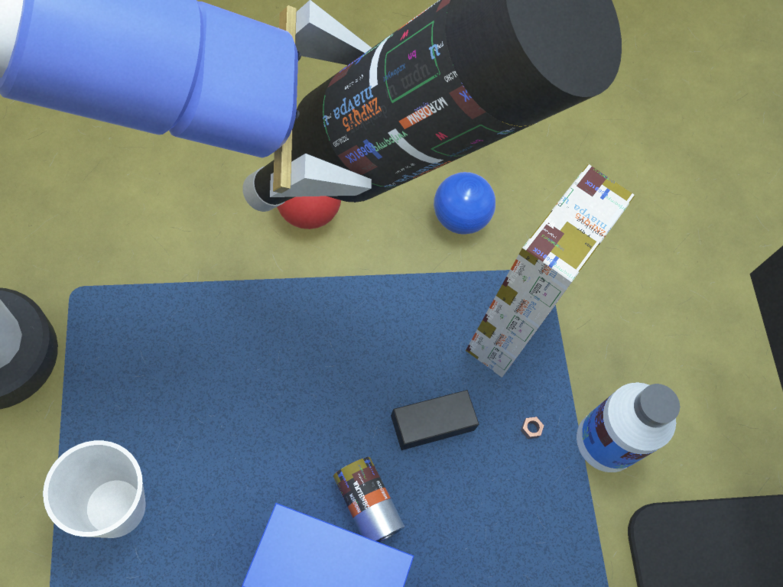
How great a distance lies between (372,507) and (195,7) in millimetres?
390

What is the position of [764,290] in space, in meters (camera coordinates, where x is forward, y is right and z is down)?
(0.618, 0.278, -0.002)

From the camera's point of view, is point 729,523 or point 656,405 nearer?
point 656,405

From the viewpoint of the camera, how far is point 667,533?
2.219ft

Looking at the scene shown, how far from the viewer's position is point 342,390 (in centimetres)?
70.4

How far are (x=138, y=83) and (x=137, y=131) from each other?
42.6 cm

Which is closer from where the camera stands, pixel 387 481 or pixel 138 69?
pixel 138 69

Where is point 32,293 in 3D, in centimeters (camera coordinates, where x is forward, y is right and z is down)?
(71.0, -30.7, 0.0)

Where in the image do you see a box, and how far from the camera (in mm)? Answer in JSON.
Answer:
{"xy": [434, 419], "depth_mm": 679}

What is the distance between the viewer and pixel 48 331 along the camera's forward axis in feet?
2.185

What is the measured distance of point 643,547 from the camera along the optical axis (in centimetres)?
66.9

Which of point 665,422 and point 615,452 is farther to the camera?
point 615,452

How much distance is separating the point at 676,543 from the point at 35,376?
0.531 metres

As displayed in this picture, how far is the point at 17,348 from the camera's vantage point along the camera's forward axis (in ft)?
2.134

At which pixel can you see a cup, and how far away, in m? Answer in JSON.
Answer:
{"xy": [95, 491], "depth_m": 0.644}

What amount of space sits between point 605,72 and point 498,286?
15.25 inches

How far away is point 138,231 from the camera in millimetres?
745

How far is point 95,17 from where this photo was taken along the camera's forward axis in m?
0.365

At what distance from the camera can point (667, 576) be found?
662mm
